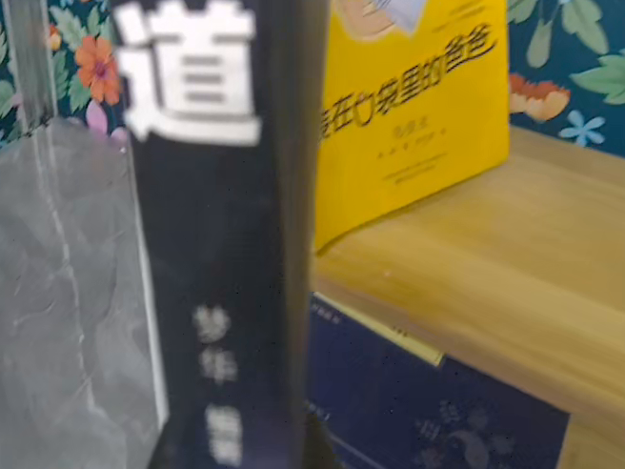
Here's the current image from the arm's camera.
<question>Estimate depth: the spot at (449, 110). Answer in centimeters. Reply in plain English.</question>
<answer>Depth: 36.7 centimeters.</answer>
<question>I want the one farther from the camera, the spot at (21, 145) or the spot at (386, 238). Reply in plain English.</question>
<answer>It would be the spot at (21, 145).</answer>
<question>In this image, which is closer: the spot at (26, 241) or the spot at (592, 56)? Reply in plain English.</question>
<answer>The spot at (592, 56).</answer>
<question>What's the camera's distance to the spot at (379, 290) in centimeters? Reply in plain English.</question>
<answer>It's about 32.5 centimeters away.</answer>
